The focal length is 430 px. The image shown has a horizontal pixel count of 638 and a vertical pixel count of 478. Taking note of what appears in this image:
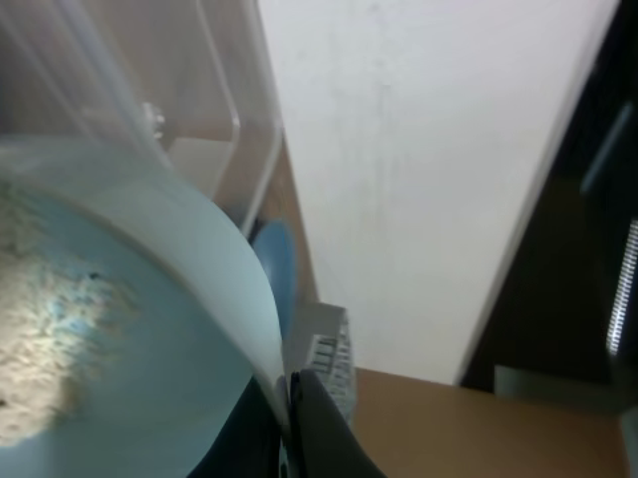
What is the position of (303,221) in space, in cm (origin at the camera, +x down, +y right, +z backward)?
(-3.3, -3.0, -78.8)

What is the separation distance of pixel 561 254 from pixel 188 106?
2.422 feet

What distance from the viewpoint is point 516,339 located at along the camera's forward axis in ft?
3.449

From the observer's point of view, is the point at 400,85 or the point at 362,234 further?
the point at 362,234

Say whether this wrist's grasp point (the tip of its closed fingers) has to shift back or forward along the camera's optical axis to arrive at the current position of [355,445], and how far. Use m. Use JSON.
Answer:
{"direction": "back", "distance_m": 0.033}

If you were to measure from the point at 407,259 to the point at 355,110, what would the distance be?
337 millimetres

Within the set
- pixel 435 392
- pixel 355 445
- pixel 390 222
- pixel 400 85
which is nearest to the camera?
pixel 355 445

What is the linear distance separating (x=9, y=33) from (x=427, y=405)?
1297 millimetres

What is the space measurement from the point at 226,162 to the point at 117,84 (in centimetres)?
9.1

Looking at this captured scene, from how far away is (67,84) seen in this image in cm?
24.2

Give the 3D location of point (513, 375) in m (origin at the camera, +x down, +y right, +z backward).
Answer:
(0.403, 0.572, -1.317)

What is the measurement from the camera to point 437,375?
4.017 feet

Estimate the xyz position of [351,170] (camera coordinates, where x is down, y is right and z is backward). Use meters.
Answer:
(-0.105, 0.048, -0.667)

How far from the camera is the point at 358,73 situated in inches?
21.00

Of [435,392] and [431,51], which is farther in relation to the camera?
[435,392]

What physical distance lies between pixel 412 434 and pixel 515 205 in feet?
2.651

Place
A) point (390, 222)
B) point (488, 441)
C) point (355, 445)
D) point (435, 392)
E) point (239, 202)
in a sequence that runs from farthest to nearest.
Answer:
point (435, 392) > point (488, 441) > point (390, 222) > point (239, 202) > point (355, 445)

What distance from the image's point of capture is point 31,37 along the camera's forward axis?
0.707 feet

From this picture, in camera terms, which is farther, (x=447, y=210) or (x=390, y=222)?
(x=390, y=222)

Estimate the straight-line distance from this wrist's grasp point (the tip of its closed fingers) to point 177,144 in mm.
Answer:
278

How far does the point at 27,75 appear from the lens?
21.5cm

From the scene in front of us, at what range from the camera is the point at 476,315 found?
36.61 inches

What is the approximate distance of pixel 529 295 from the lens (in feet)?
2.980

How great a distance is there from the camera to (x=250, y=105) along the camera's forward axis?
0.305 m

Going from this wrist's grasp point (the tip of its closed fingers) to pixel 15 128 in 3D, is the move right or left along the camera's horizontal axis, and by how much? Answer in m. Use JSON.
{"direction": "left", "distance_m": 0.149}

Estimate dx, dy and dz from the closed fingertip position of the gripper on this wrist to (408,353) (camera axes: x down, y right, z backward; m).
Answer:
(0.267, 0.240, -1.055)

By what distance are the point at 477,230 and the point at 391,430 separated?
746 millimetres
